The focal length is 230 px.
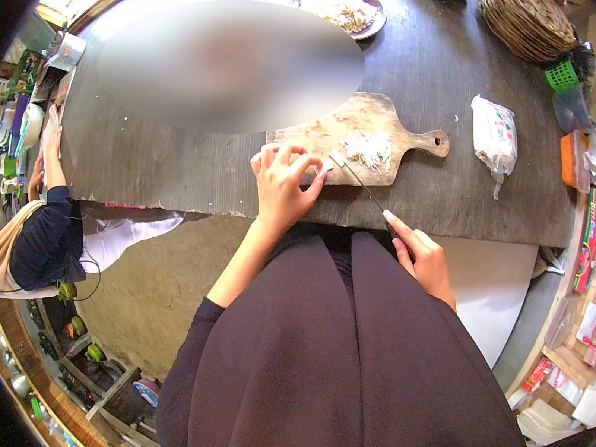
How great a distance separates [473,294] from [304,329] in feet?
2.072

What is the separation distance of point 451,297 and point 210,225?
1.399 meters

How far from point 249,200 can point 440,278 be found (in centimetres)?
32.8

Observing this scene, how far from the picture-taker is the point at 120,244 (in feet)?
2.598

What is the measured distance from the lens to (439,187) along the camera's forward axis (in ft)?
1.172

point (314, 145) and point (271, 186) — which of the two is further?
point (314, 145)

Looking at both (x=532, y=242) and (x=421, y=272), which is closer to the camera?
(x=421, y=272)

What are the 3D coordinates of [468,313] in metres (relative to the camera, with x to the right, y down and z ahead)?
(0.498, 0.270, 0.505)

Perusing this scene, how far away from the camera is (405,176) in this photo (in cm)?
35.9

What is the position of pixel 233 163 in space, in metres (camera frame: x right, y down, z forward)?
(-0.114, -0.103, 0.383)

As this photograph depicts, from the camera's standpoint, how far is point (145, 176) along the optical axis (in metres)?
0.404

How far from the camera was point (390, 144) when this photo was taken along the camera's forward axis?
1.105ft

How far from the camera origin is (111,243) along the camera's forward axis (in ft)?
2.347

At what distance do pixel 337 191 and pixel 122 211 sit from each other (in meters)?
0.935

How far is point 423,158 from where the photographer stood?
13.71 inches

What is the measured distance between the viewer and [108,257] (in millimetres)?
710

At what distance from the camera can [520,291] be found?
1.550ft

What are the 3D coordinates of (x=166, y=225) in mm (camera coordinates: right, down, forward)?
(-767, 12, 1191)

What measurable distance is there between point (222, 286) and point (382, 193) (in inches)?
11.98

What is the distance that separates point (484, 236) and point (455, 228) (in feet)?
0.283

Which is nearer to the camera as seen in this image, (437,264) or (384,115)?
(437,264)
